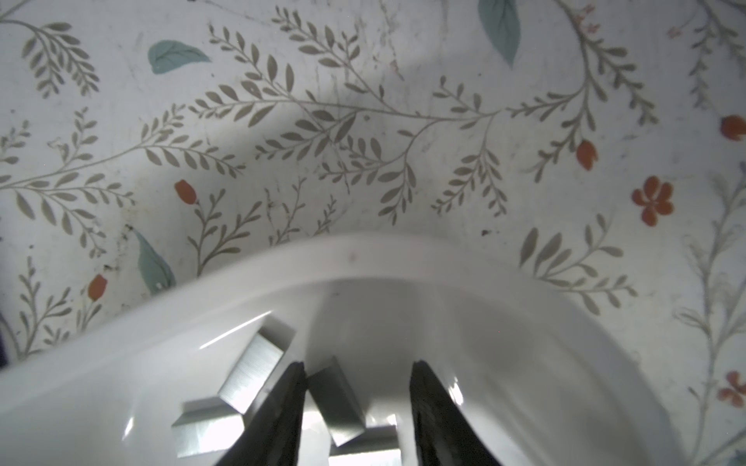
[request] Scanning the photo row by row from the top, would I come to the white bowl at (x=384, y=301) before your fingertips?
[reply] Yes.
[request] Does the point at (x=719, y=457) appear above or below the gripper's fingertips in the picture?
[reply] Below.
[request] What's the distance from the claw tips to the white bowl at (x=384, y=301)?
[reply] 2.6 cm.
